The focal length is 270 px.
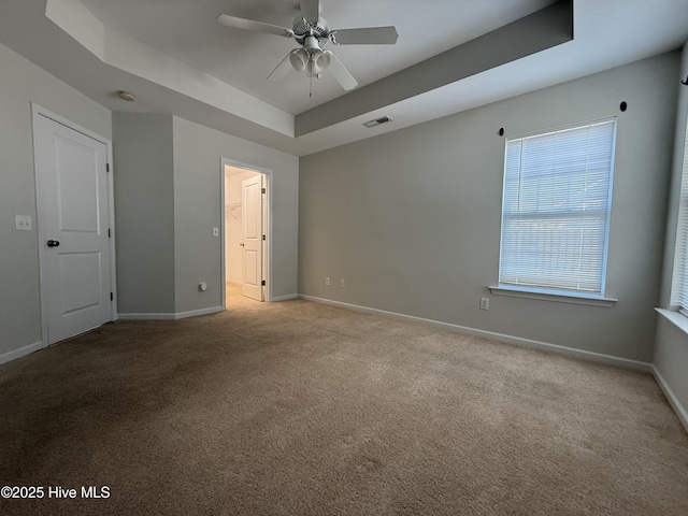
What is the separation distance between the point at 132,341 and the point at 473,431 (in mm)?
3150

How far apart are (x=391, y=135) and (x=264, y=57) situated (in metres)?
1.81

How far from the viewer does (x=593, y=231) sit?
246 centimetres

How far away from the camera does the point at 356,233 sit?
13.7 ft

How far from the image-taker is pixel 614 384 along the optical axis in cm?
206

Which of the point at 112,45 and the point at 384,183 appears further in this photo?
the point at 384,183

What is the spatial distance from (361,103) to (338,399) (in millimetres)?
3122

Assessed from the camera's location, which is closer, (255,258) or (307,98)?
(307,98)

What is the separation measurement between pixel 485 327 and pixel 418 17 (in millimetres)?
3008

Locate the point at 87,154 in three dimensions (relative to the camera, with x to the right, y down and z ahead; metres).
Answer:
(-2.81, -1.14, 2.96)

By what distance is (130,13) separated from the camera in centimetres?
218

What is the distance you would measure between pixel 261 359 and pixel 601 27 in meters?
3.58

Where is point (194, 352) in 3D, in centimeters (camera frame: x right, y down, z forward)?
(-140, 88, 254)

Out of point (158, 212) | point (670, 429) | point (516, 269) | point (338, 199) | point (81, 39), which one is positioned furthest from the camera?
point (338, 199)

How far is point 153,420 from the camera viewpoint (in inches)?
61.1

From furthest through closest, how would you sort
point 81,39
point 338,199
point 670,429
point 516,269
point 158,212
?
point 338,199 → point 158,212 → point 516,269 → point 81,39 → point 670,429

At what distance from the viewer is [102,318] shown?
3.24 meters

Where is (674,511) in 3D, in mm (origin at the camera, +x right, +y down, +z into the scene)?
(1326, 1016, 1087)

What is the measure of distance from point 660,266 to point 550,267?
71cm

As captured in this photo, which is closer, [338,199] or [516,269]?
[516,269]

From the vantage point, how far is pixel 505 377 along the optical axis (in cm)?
214

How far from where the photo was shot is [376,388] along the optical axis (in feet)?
6.41

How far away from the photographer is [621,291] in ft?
7.68
